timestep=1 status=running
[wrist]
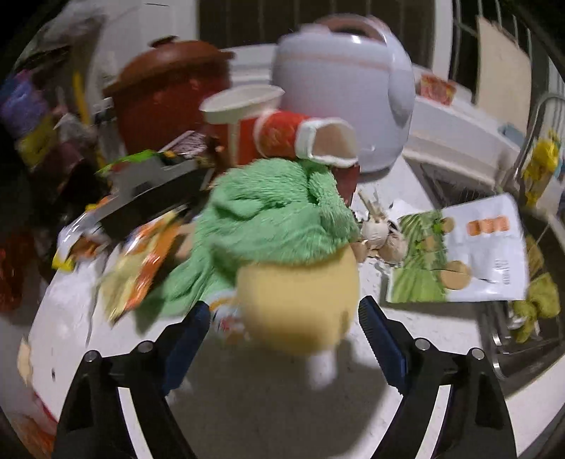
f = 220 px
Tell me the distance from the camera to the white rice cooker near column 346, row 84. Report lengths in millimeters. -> 171 mm
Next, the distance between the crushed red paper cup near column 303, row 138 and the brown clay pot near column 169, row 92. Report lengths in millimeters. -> 213 mm
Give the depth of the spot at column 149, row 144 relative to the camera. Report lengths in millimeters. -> 244 mm
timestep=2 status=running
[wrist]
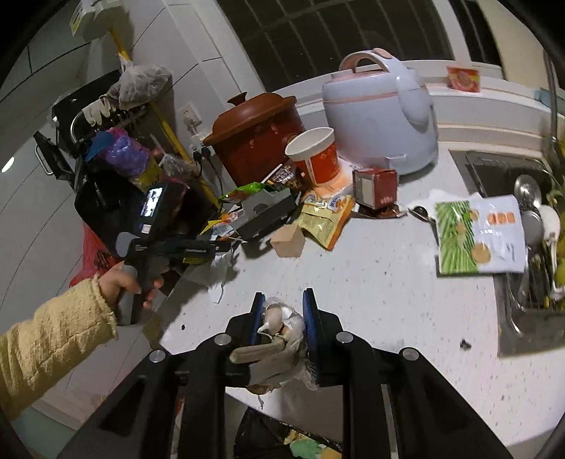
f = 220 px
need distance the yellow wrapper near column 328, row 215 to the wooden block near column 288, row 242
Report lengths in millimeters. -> 70 mm
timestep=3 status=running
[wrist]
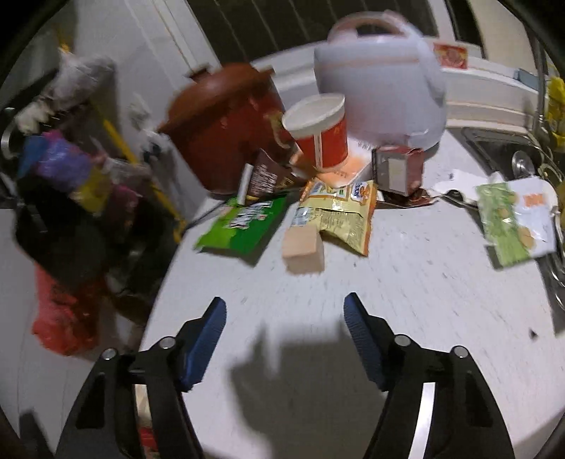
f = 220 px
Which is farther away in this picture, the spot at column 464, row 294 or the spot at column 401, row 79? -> the spot at column 401, row 79
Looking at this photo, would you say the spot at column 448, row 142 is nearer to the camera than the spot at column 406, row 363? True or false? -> false
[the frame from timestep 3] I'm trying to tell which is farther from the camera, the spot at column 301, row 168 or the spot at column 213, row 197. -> the spot at column 213, row 197
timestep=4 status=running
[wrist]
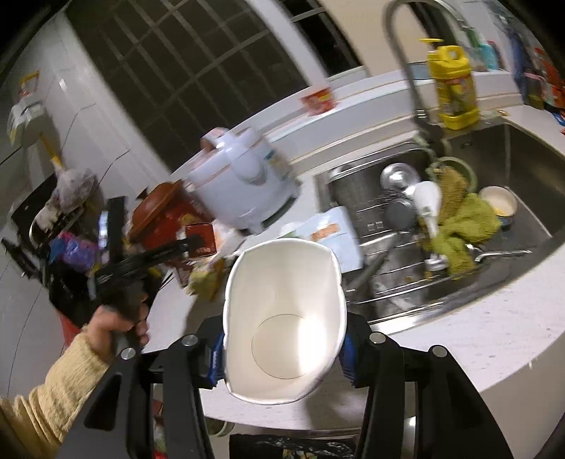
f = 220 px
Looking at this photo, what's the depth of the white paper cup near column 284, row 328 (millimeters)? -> 119 mm
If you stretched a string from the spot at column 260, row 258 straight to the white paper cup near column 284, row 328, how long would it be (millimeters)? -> 43 mm
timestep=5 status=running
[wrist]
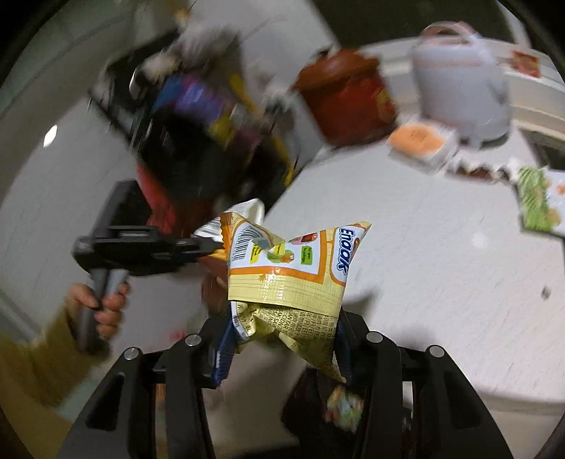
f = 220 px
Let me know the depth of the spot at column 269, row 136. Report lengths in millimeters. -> 782 mm
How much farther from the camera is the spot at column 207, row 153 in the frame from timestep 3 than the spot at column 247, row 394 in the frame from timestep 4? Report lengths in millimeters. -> 228 mm
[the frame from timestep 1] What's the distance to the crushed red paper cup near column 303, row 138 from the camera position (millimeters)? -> 134 mm
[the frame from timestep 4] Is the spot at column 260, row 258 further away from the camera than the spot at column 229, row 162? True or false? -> false
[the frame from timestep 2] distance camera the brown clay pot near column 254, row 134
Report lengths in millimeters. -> 377 mm
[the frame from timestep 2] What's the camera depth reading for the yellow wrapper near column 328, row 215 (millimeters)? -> 306 mm
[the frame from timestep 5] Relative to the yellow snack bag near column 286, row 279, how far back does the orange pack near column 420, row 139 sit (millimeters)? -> 189 mm
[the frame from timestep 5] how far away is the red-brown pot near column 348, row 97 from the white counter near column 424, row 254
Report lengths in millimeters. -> 325 mm
